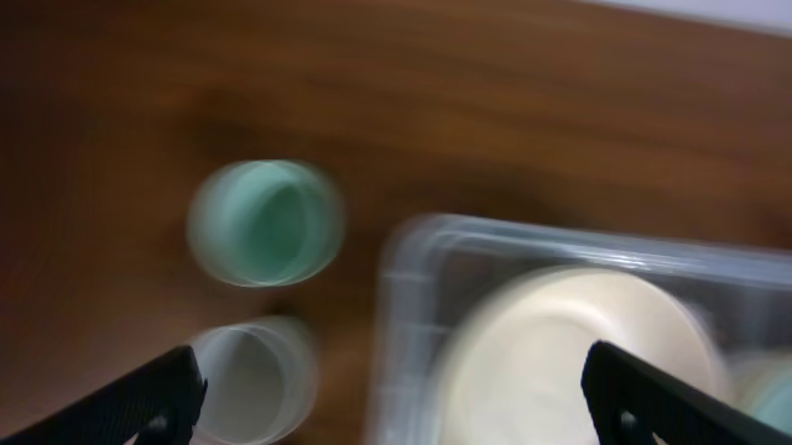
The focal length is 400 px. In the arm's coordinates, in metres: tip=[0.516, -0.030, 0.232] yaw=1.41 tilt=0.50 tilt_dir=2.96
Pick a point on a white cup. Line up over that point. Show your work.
White cup: pixel (254, 356)
Where the gripper would land: (392, 275)
Offset right in the image ≈ -0.106 m
Offset up in the image ≈ -0.062 m
Image right, in the arm's axes = (cos(yaw), sin(yaw)) = (cos(1.41), sin(1.41)) = (0.160, 0.987)
Image up, in the arm's axes = (-sin(yaw), cos(yaw)) = (-0.987, 0.160)
Move = offset right × image right + offset up × image up = -0.106 × (0.160, 0.987) + (-0.062) × (-0.987, 0.160) = (0.044, -0.115) m
New position = tip + move = (0.516, -0.030) + (0.044, -0.115) = (0.560, -0.145) m
Distance to move = √(0.044² + (-0.115)²) = 0.123 m
Lined up already (within 0.02 m)? 0.123 ≥ 0.02, so no
